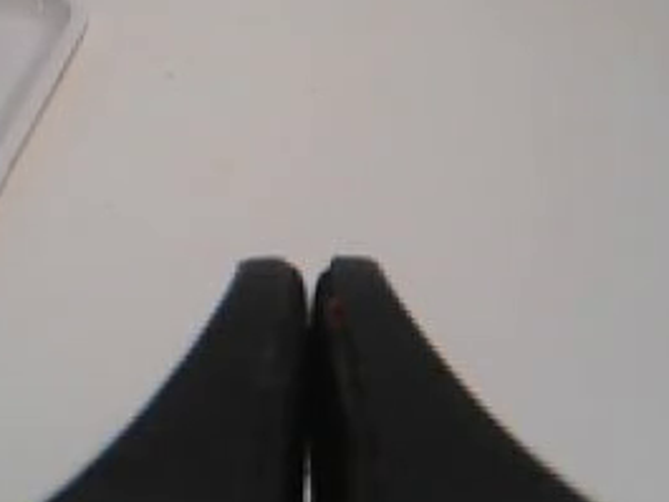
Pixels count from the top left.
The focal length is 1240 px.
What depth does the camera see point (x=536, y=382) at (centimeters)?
36.5cm.

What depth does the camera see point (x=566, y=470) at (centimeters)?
34.3cm.

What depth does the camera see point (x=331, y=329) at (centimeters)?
10.2cm.

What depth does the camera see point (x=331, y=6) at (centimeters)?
51.6cm.

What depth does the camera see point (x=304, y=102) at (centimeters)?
46.2cm.

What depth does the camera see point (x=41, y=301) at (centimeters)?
37.9cm.

